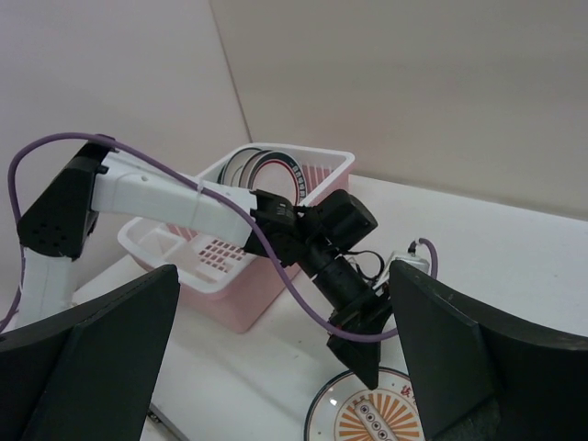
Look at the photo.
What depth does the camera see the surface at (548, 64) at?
About 58.5 cm
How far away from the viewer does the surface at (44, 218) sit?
About 37.8 cm
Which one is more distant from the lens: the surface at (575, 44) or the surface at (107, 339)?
The surface at (575, 44)
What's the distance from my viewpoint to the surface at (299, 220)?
About 47.6 cm
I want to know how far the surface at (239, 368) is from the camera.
About 57.4 cm
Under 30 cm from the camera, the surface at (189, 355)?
No
